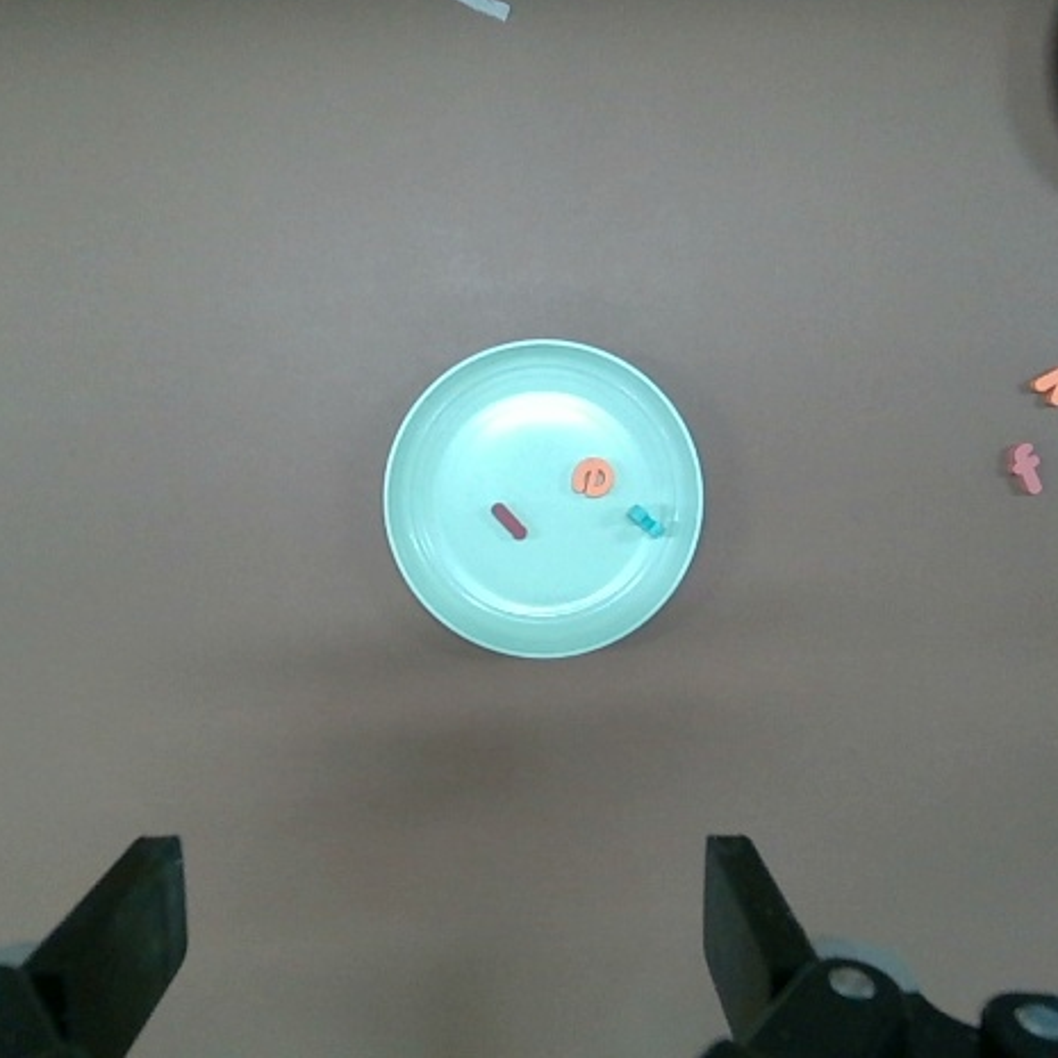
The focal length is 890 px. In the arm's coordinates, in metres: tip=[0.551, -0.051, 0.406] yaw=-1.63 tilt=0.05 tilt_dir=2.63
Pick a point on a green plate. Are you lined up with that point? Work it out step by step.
Green plate: at (499, 433)
Spot straight below the gripper: (499, 538)
Gap right in the picture ≈ 0.001 m
Gap up in the picture ≈ 0.066 m
Picture right, in the arm's axes = (cos(yaw), sin(yaw)) = (cos(-1.63), sin(-1.63)) = (-0.059, -0.998)
Picture up, in the arm's axes = (-sin(yaw), cos(yaw)) = (0.998, -0.059)
Move = gap right * picture right + gap up * picture up = 0.001 * (-0.059, -0.998) + 0.066 * (0.998, -0.059) = (0.066, -0.005) m
New position = tip + move = (0.551, -0.051) + (0.066, -0.005) = (0.617, -0.056) m
Distance to move = sqrt(0.066^2 + (-0.005)^2) = 0.066 m
Lined up (within 0.02 m)? 0.066 >= 0.02, so no
